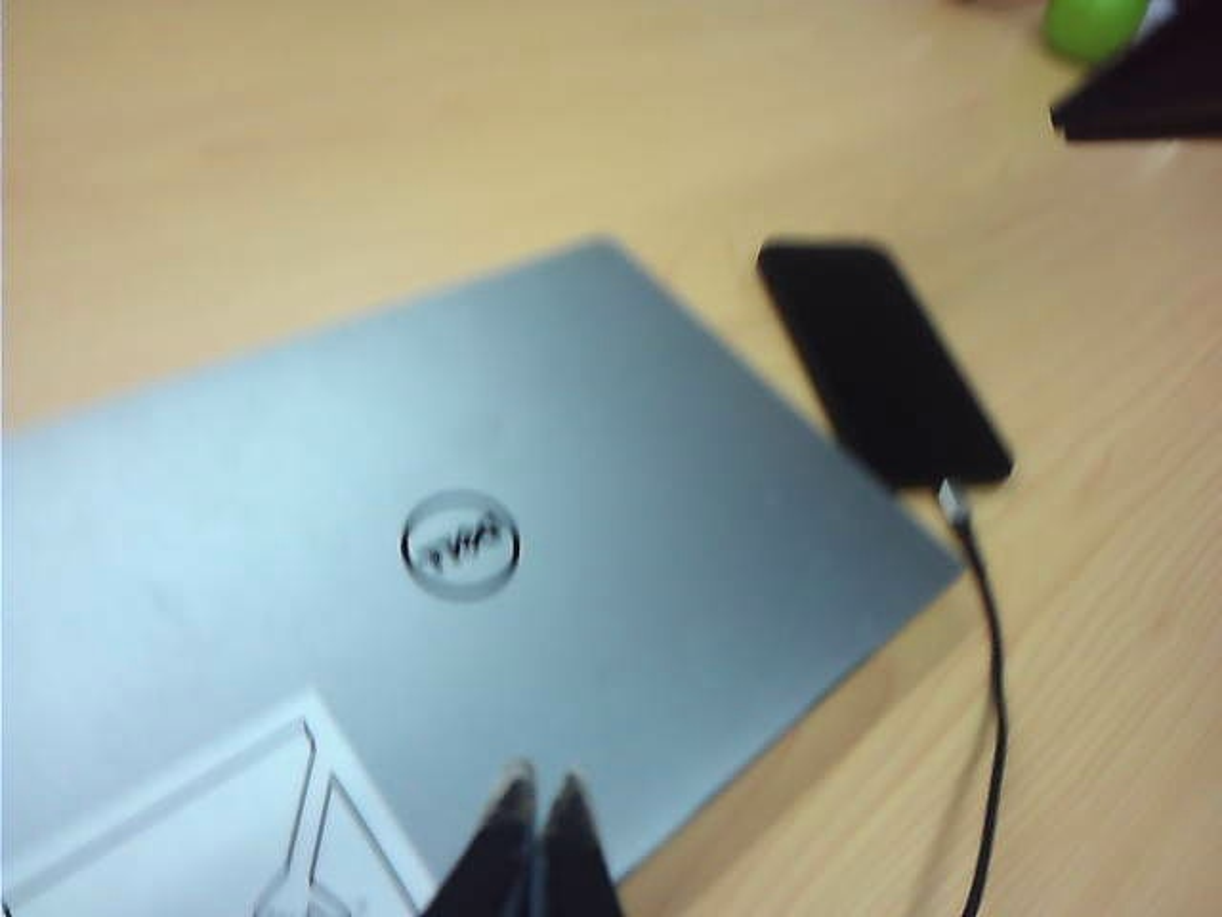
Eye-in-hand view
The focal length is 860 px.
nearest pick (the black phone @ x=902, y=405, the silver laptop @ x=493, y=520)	silver laptop
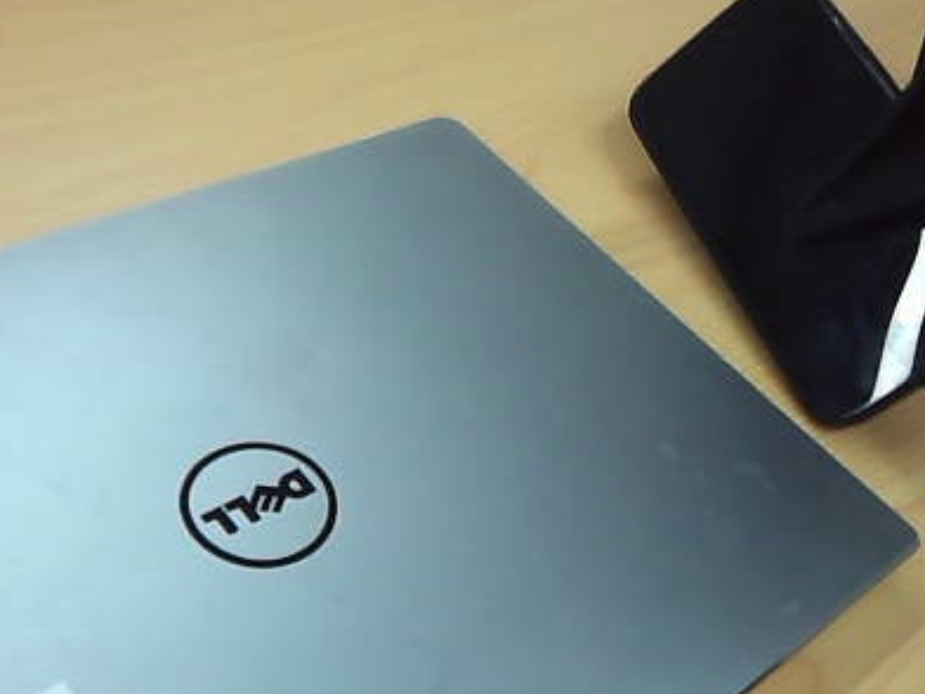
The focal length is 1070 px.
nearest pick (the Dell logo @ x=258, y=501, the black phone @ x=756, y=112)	Dell logo
